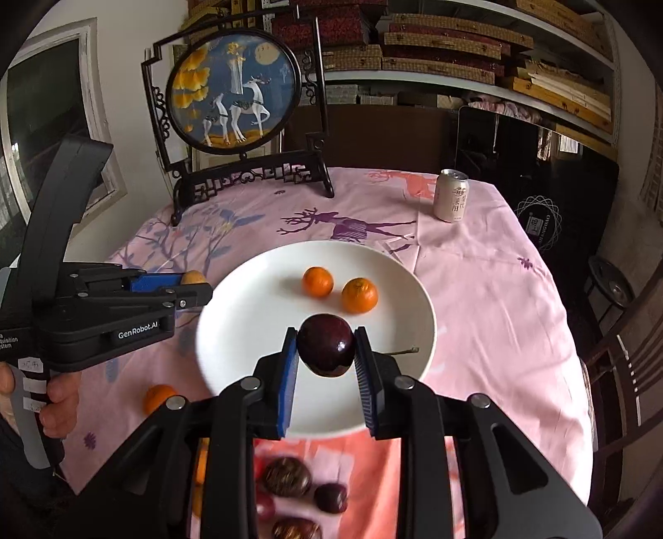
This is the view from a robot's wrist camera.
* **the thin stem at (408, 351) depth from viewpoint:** 0.234 m.
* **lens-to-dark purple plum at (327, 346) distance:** 0.112 m.
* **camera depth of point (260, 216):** 0.482 m.
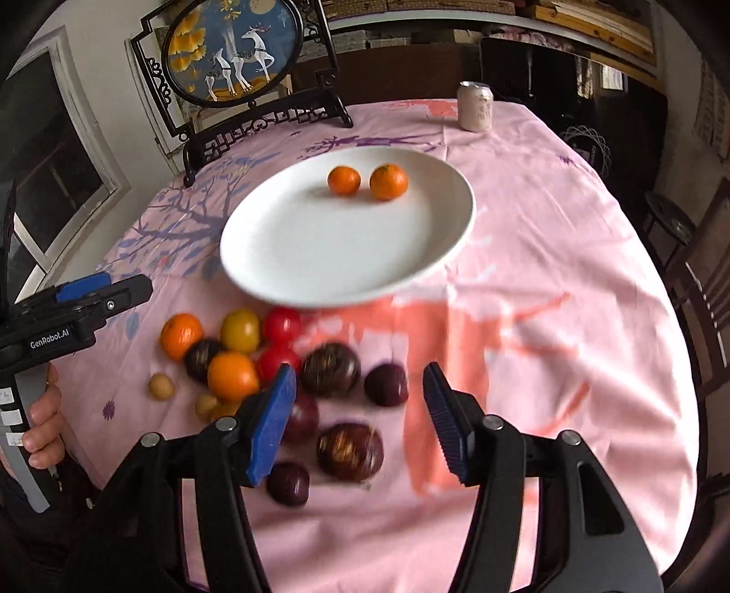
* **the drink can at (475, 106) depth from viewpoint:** 0.364 m.
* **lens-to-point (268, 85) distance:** 0.445 m.
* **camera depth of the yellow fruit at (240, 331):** 0.194 m.
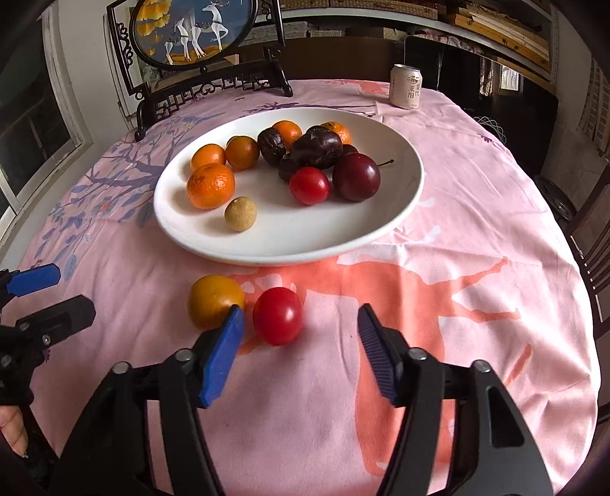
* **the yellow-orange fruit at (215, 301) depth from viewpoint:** 0.121 m.
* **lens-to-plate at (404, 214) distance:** 0.139 m.
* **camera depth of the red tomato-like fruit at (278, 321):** 0.116 m.
